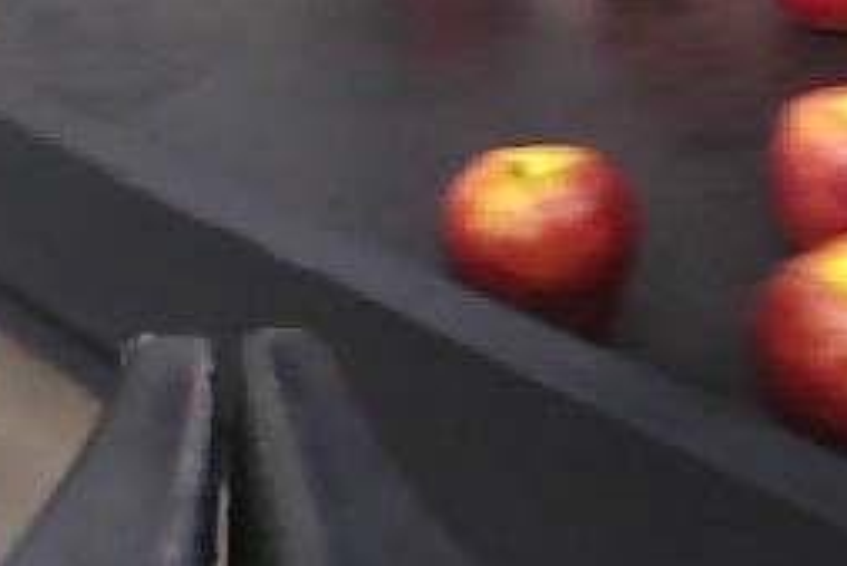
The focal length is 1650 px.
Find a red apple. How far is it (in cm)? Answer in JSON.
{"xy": [544, 212], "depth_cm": 61.8}
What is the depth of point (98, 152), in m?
0.725
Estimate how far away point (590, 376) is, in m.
0.510
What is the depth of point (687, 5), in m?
1.006
